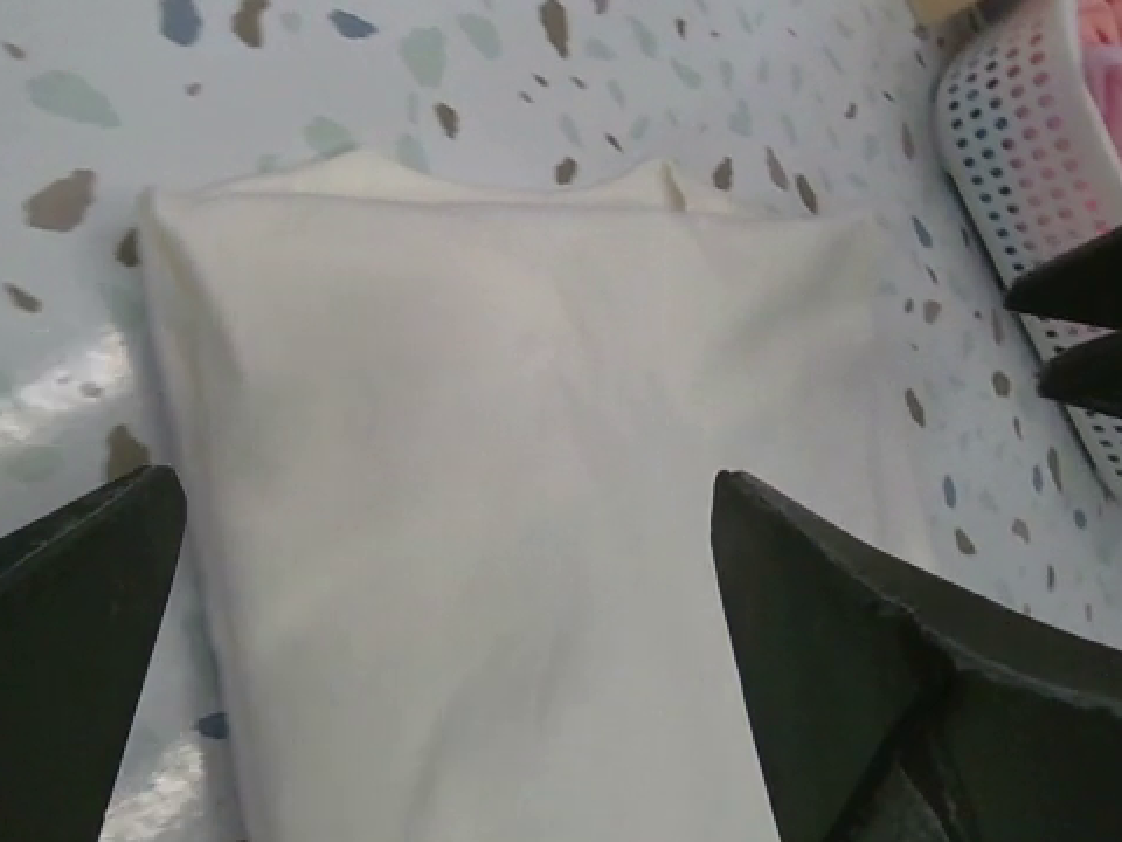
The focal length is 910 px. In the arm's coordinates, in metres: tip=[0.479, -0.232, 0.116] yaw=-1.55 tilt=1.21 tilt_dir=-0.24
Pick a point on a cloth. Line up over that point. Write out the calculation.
Cloth: at (461, 408)
Going straight down, the gripper lands at: (227, 534)
Offset right in the image ≈ 0.069 m
Offset up in the image ≈ 0.041 m
Image right, in the arm's axes = (cos(yaw), sin(yaw)) = (cos(-1.55), sin(-1.55)) = (0.021, -1.000)
Image up, in the arm's axes = (-sin(yaw), cos(yaw)) = (1.000, 0.021)
Move = offset right * image right + offset up * image up = 0.069 * (0.021, -1.000) + 0.041 * (1.000, 0.021) = (0.042, -0.068) m
New position = tip + move = (0.479, -0.232) + (0.042, -0.068) = (0.521, -0.300) m
Length of the move = sqrt(0.042^2 + (-0.068)^2) = 0.080 m
Lined up before moving (within 0.02 m)? 0.080 >= 0.02, so no
